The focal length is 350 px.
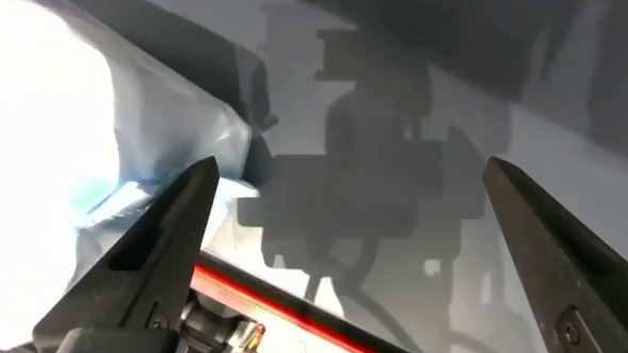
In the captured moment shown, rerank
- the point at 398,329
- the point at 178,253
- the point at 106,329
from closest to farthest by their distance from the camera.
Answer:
the point at 106,329, the point at 178,253, the point at 398,329

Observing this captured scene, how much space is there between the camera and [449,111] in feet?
0.559

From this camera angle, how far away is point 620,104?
167 millimetres

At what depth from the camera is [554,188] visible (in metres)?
0.168

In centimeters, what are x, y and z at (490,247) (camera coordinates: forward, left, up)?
(16.8, -8.6, -3.5)

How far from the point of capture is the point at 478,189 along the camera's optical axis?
0.554 ft

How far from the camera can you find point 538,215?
9.2 cm

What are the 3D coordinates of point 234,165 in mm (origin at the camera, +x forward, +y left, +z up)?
(161, 36, 5)

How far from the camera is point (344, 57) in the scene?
0.570 ft

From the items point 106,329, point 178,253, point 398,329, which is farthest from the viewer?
point 398,329

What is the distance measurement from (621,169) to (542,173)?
3.8 centimetres

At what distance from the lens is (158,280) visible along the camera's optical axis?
0.080 metres

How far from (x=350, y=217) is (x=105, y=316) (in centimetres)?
11.9

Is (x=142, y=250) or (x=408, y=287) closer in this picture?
(x=142, y=250)

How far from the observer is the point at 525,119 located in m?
0.169

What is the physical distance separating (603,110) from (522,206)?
0.368ft

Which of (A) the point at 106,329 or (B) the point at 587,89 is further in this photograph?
(B) the point at 587,89

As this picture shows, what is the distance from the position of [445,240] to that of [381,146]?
2.16 inches

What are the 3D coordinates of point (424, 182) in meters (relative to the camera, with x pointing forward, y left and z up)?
(0.170, -0.054, -0.003)

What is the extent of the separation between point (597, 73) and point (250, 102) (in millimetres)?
170

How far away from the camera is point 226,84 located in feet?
0.581

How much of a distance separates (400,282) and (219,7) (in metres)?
0.163

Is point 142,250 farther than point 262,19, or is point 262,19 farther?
point 262,19
